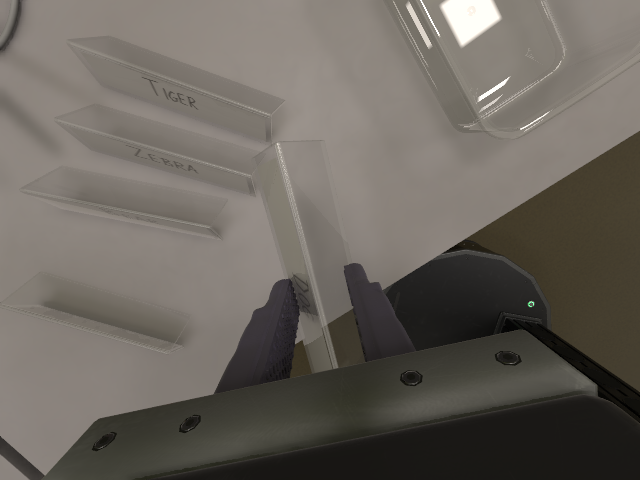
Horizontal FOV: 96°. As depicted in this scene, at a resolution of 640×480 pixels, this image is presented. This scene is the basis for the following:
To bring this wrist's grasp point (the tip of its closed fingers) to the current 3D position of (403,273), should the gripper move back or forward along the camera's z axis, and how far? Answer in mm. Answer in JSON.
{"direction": "forward", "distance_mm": 142}

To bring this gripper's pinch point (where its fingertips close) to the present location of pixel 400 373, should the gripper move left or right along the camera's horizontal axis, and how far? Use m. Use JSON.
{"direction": "right", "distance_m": 0.017}

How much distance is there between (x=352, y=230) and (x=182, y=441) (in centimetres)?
26.7

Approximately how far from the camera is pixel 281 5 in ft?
0.875

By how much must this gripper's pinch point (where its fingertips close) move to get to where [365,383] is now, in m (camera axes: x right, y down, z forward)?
(0.009, 0.001, -0.119)

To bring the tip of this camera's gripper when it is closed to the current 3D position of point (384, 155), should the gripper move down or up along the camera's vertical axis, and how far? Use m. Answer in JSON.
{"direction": "up", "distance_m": 0.118}

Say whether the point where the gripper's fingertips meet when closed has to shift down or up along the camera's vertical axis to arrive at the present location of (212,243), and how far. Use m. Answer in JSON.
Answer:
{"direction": "up", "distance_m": 0.027}

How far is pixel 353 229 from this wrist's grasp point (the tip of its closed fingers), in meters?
0.142

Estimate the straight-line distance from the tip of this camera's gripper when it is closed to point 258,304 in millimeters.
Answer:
173

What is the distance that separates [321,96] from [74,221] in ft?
0.974

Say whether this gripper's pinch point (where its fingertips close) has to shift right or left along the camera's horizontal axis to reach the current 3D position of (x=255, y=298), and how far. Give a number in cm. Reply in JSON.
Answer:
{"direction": "left", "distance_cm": 7.5}

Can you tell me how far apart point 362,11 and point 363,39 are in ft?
0.076

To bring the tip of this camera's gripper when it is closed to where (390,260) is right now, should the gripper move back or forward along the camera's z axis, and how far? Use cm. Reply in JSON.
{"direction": "forward", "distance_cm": 13.8}

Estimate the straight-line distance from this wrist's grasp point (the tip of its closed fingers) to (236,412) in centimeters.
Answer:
12.0

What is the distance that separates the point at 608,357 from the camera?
119.0cm

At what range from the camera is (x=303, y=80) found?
0.281 m

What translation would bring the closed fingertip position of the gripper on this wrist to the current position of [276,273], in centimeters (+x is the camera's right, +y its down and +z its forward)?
(-5.0, 0.7, 14.3)

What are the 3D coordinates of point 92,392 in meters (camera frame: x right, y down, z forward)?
(-0.287, 0.193, 0.364)

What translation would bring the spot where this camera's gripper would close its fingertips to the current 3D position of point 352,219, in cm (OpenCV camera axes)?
(3.4, -5.3, 12.8)

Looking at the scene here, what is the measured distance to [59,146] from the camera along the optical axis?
11.67 inches
